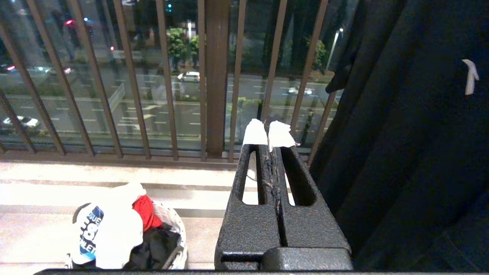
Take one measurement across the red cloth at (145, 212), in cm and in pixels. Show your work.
Actual size ≈ 11.0 cm
Endpoints: (139, 198), (152, 227)
Size in pixels = sqrt((152 - 139)^2 + (227 - 198)^2) = 32 px
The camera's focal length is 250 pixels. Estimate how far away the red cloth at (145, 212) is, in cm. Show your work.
Distance from the camera = focal length * actual size / size in pixels = 250 * 11.0 / 32 = 85.9 cm
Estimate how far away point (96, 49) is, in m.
0.876
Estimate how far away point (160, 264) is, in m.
0.738
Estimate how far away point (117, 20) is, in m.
0.814
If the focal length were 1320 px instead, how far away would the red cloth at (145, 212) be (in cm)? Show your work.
Distance from the camera = focal length * actual size / size in pixels = 1320 * 11.0 / 32 = 453.8 cm
